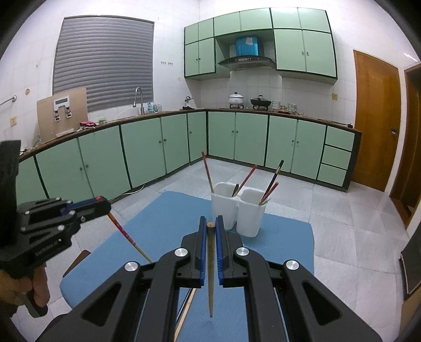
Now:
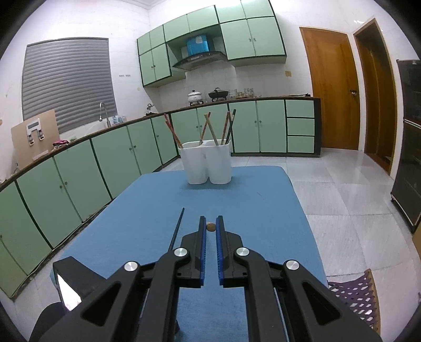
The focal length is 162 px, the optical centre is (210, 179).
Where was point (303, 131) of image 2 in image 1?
[337, 162]
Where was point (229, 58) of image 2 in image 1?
[278, 67]
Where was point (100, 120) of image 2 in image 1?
[134, 105]
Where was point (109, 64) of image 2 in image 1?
[152, 48]
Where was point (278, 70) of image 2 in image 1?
[325, 90]
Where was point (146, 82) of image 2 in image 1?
[188, 73]
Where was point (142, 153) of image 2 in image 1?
[171, 148]
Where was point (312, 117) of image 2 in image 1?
[350, 150]
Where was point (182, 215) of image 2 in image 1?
hidden
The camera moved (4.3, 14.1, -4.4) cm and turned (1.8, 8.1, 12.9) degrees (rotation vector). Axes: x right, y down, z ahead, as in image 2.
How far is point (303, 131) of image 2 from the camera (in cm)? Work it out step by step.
In image 1: (337, 162)
Lens distortion: too large to triangulate
Depth ≈ 168.5 cm
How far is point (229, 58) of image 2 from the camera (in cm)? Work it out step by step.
In image 1: (278, 67)
Lens distortion: too large to triangulate
Depth ≈ 166.1 cm
